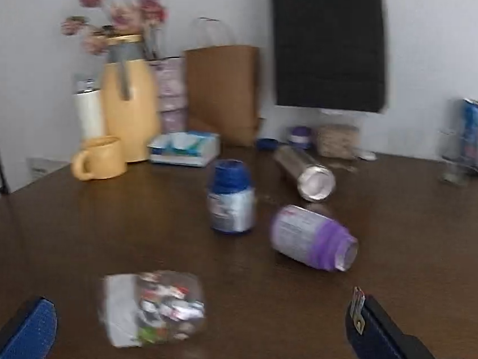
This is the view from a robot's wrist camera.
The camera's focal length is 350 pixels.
(1) Is the yellow mug's pixel column index in the image higher than the steel tumbler's?
Solution: no
(2) A lid slides in horizontally and hides the purple jar near [312, 238] only after hiding the yellow jug. From which side of the image does it enter: left or right?
Solution: left
(3) For a viewer looking at a mirror reflection of this photo, which item sits on the left-hand side, the yellow jug or the steel tumbler?
Solution: the steel tumbler
(4) If a gripper meant to grasp the leftmost of the purple jar near [312, 238] or the yellow mug in the image slipped onto the other one, which did it end up grasping?
Solution: the purple jar
(5) A robot must reject the incorrect claim about distance to the camera. Which does it reject: the purple jar near [312, 238] is nearer or the yellow jug is nearer?
Solution: the yellow jug is nearer
(6) In top-left-origin pixel coordinates, is the y of the blue jar near [232, 198] minus the y of the yellow jug positive or negative?
Solution: positive
